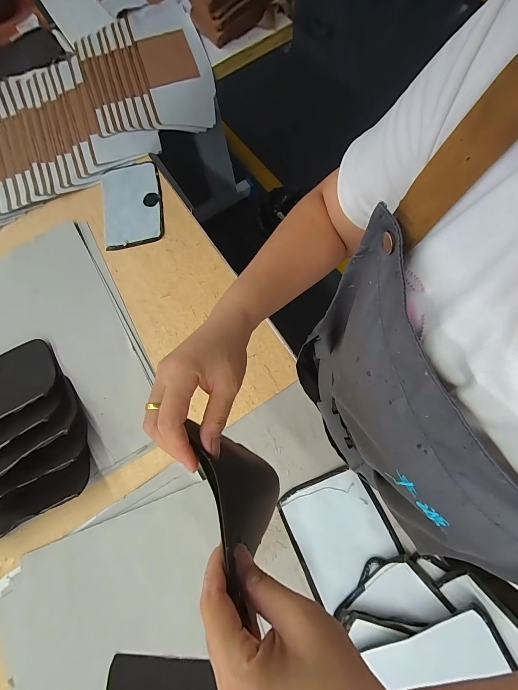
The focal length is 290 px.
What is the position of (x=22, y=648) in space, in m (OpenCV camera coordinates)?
(-0.371, 0.475, 0.455)

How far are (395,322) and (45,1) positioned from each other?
5.279ft

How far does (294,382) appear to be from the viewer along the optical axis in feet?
1.76

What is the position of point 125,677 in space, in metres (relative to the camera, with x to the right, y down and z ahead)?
(-0.199, 0.497, 0.434)

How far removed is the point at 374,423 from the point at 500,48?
215mm

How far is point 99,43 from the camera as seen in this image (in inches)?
30.69

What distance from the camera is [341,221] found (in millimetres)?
315

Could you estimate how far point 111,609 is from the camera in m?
0.47

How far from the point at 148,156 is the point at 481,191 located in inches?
29.54

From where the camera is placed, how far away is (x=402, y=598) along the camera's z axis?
0.43 metres

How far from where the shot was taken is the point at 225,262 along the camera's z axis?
0.61 meters

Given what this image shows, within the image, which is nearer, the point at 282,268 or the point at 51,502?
the point at 282,268

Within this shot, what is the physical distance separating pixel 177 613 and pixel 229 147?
1.53 metres

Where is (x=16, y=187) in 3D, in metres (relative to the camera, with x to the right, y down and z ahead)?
(-0.577, -0.376, 0.691)

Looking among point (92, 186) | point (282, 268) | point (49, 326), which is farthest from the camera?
point (92, 186)

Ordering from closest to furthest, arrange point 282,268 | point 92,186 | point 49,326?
point 282,268
point 49,326
point 92,186

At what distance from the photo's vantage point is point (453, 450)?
14.5cm

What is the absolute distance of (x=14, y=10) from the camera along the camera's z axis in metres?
0.83

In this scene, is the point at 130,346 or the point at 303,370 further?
the point at 130,346

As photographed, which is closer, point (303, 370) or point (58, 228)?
point (303, 370)

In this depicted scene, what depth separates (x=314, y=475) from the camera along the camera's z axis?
1.627ft

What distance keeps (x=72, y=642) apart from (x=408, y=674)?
49.3cm

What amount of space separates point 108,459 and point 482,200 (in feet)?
1.99
